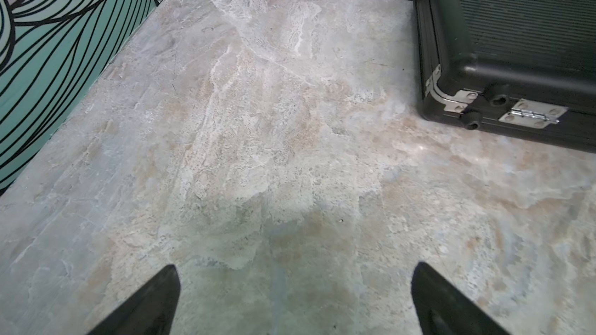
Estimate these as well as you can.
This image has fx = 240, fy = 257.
What horizontal-and-vertical displacement aligns the gripper with the black case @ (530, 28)? In mm, please. Leave out the unit. Positive means right and up. -> (192, 73)
Question for the scene: gripper goes 330 millimeters ahead in its facing direction — is the black case still beyond it? Write 1 for yes and 0 for no. -> 0
